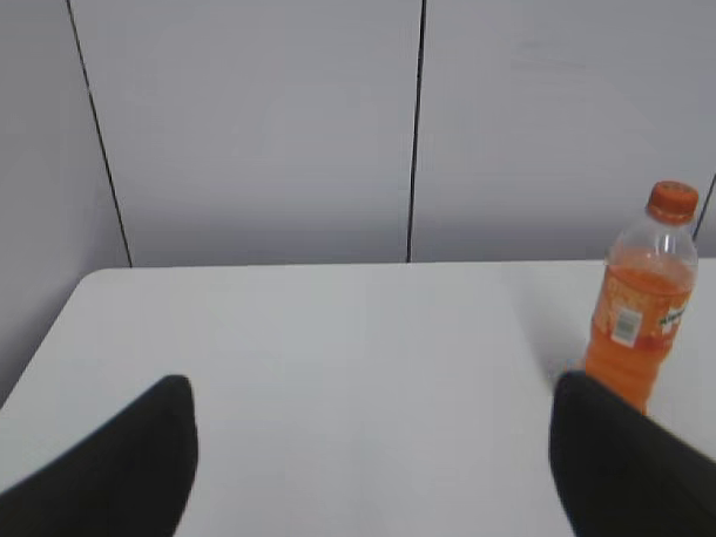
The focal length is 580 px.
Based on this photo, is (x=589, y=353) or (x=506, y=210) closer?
(x=589, y=353)

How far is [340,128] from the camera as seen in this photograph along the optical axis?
71.1cm

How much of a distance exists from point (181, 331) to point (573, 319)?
0.428 m

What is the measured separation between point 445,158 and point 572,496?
2.165ft

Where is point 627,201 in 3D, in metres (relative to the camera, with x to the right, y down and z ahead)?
(0.357, -0.090, 0.766)

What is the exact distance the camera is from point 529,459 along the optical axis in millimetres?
484

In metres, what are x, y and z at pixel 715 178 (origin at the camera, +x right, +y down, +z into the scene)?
(0.462, -0.116, 0.747)

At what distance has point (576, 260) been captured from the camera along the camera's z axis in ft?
2.441

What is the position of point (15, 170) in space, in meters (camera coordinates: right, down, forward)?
(-0.345, -0.099, 0.586)

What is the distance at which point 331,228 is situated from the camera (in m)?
0.786

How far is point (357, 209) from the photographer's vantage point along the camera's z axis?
2.529ft

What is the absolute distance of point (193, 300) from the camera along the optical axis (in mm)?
673

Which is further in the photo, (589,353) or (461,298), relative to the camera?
(461,298)

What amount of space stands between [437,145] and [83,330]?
463 millimetres

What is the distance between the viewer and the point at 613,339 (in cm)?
45.7

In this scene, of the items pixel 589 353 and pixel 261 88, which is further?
pixel 261 88

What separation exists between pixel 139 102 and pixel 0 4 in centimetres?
17.7

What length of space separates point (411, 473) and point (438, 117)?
42.5 cm

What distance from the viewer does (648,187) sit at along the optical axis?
2.475ft

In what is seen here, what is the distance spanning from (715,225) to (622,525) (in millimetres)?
824

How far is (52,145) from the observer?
636 mm
